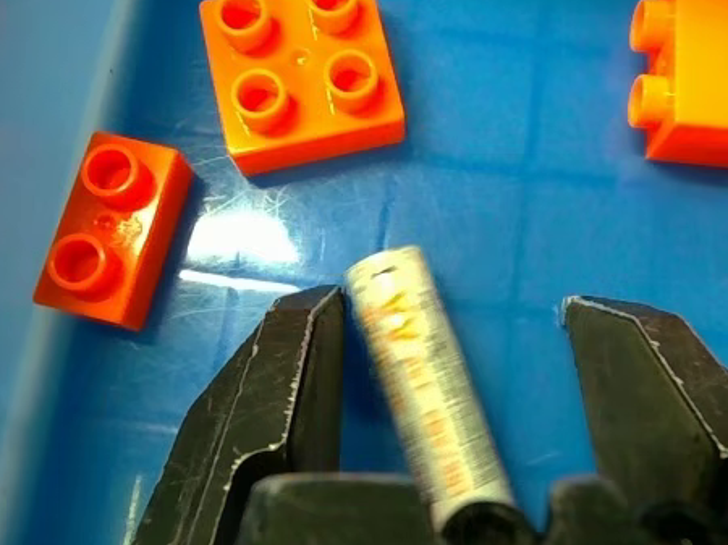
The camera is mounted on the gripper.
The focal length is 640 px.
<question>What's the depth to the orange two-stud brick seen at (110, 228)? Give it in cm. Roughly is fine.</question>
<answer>10 centimeters.</answer>
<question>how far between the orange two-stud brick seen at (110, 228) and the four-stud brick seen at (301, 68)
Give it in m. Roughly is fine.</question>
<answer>0.04 meters.</answer>
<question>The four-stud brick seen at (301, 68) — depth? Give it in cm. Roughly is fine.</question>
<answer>11 centimeters.</answer>
